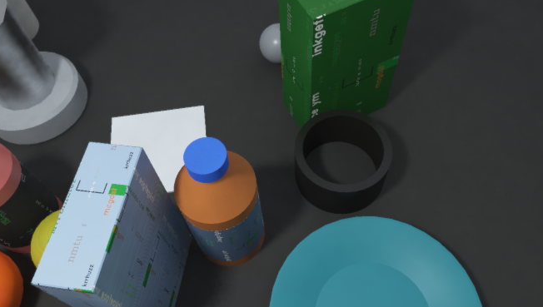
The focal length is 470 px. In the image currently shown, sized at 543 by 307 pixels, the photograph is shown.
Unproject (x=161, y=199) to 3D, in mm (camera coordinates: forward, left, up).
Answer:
(354, 83, -35)

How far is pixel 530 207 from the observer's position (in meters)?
0.45

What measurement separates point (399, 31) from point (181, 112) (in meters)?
0.25

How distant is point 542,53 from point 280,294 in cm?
42.1

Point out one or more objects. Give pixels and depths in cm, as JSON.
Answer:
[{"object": "box", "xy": [342, 32], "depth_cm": 37.8}]

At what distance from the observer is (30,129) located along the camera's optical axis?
1.608 ft

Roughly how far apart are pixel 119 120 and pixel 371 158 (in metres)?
0.28

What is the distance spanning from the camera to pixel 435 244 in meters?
0.41

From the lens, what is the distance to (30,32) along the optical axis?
59.3 centimetres

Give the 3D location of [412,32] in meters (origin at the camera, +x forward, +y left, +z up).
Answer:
(0.573, -0.175, 0.149)

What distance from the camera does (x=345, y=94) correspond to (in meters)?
0.46

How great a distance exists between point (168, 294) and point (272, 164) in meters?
0.17

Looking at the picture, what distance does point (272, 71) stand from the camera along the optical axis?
1.810 feet

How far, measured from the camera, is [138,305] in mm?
329

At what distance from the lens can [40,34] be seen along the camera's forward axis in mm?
603
